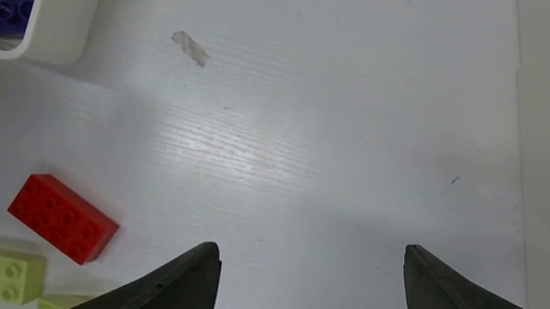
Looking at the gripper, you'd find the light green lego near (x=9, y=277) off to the left in this shot.
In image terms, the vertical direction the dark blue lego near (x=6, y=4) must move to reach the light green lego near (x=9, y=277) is down.
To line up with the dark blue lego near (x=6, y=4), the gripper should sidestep left.
